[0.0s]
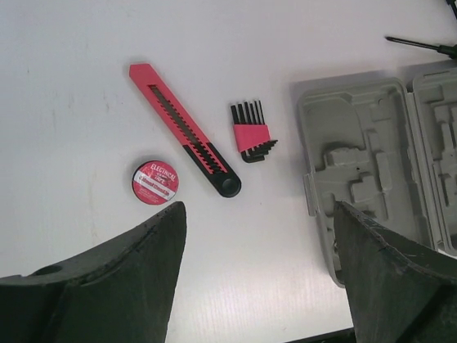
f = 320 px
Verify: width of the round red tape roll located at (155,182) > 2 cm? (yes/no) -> yes
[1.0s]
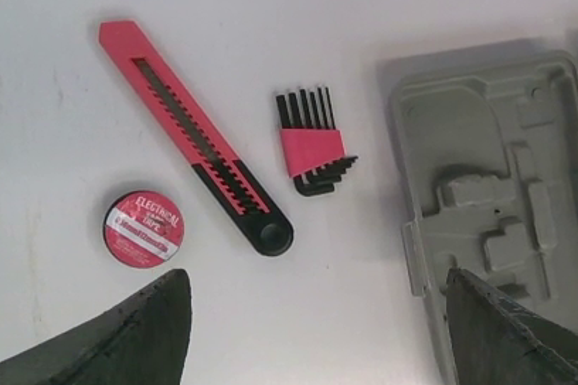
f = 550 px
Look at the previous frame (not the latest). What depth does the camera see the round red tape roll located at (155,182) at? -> 30.2 cm
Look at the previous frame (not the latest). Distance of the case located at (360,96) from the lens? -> 33.9 cm
